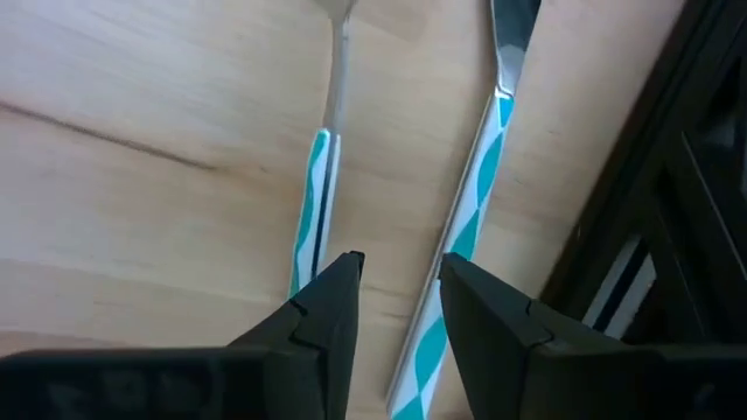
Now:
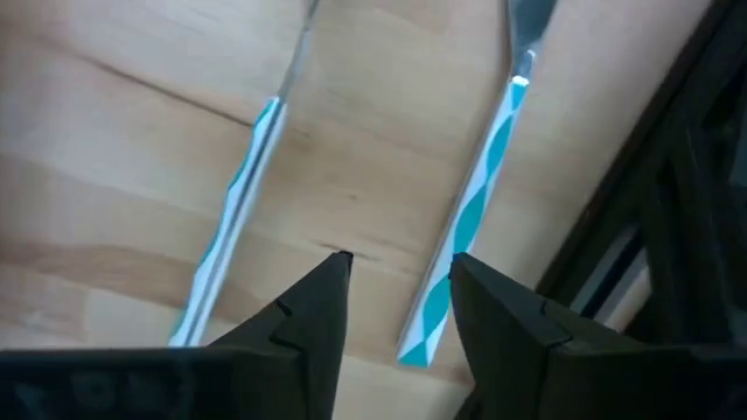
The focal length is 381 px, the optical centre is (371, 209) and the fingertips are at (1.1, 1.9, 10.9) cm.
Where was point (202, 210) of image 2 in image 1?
[145, 275]
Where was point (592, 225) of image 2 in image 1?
[587, 242]
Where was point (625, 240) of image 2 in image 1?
[628, 254]
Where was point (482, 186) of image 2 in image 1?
[475, 211]
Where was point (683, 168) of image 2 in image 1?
[684, 177]
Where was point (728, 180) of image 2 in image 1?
[740, 187]
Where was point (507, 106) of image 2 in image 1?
[495, 123]
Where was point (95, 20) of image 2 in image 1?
out of view
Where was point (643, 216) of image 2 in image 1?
[644, 228]
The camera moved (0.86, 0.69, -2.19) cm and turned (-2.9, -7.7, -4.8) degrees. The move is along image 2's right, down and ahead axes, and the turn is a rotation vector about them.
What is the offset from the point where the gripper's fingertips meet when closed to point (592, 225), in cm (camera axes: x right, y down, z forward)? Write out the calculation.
Match in image 1: (587, 242)
Lens distortion: small
With the camera's turn undone = (587, 242) rotated by (2.9, 7.7, 4.8) degrees = (656, 247)
Disparity in x = 656 - 592 = 64 px
Pixels from centre = 656 - 371 = 285 px
Depth = (focal length × move right - pixels from centre × move ahead) / disparity = (381 × 0.86 - 285 × (-2.19)) / 64 = (327.66 - (-624.15)) / 64 = 951.81 / 64 = 14.9 cm
Right of the camera = (x - centre x) × depth / focal length = (592 - 371) × 14.9 / 381 = 8.6 cm
Down from the camera = (y - centre y) × depth / focal length = (225 - 209) × 14.9 / 381 = 0.6 cm
From the fingertips = (right, down, depth) - fingertips = (8.6, 0.6, 14.9) - (1.1, 1.9, 10.9) = (7.5, -1.3, 4.0) cm
Between the fingers? no
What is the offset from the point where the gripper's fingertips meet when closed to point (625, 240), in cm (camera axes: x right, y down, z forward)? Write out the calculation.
Match in image 1: (628, 254)
Lens distortion: small
With the camera's turn undone = (628, 254) rotated by (2.9, 7.7, 4.8) degrees = (704, 264)
Disparity in x = 704 - 625 = 79 px
Pixels from centre = 704 - 371 = 333 px
Depth = (focal length × move right - pixels from centre × move ahead) / disparity = (381 × 0.86 - 333 × (-2.19)) / 79 = (327.66 - (-729.27)) / 79 = 1056.93 / 79 = 13.4 cm
Right of the camera = (x - centre x) × depth / focal length = (625 - 371) × 13.4 / 381 = 8.9 cm
Down from the camera = (y - centre y) × depth / focal length = (240 - 209) × 13.4 / 381 = 1.1 cm
From the fingertips = (right, down, depth) - fingertips = (8.9, 1.1, 13.4) - (1.1, 1.9, 10.9) = (7.8, -0.8, 2.5) cm
Between the fingers? no
